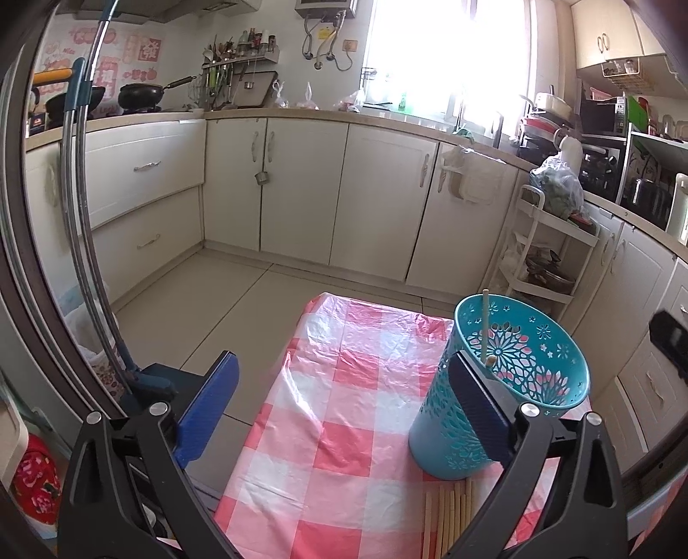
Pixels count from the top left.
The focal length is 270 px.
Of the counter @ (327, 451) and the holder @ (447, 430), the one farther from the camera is the counter.
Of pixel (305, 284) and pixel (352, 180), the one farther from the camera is pixel (305, 284).
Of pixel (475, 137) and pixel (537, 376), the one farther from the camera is pixel (475, 137).
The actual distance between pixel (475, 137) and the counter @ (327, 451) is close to 173.6 cm.
